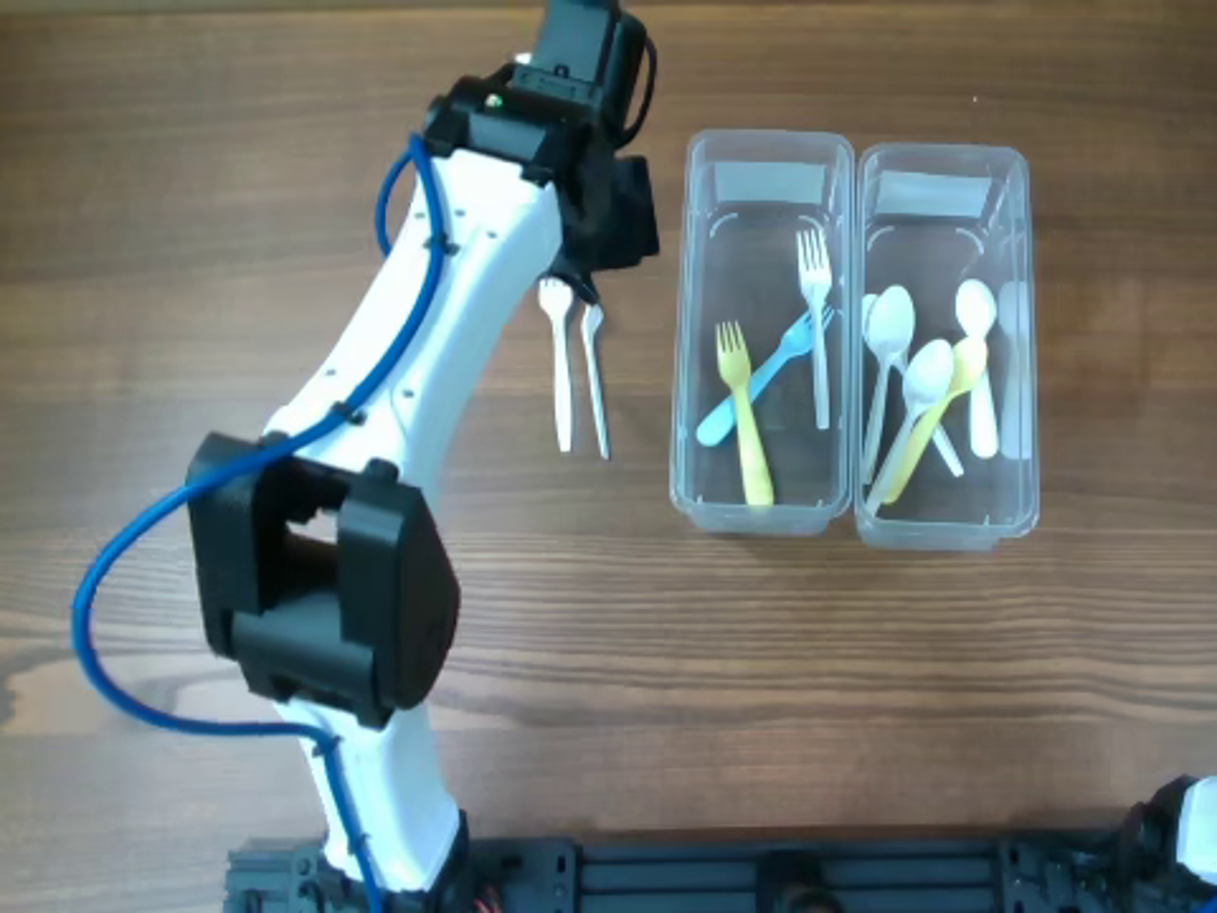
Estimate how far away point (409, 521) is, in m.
0.449
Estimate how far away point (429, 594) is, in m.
0.495
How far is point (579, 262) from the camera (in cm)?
74.6
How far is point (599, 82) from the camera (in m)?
0.637
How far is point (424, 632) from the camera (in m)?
0.501
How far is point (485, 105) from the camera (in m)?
0.565
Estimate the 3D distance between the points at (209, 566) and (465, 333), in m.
0.144
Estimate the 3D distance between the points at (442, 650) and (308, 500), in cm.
9.3
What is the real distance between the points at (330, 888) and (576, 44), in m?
0.504
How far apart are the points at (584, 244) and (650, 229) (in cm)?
5.6
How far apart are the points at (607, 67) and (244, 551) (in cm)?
33.4
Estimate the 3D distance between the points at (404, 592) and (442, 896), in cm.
31.4
